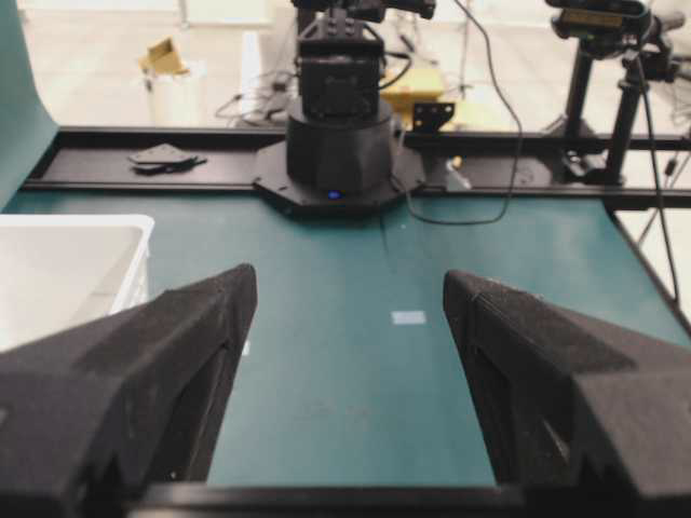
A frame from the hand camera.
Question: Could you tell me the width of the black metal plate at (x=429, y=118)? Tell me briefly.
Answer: Best guess: 52 mm.

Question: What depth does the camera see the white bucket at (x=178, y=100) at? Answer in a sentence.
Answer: I'd estimate 2295 mm.

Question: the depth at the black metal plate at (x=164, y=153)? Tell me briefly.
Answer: Looks like 890 mm.

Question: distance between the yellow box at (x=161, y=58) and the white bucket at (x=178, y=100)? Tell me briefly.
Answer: Approximately 147 mm.

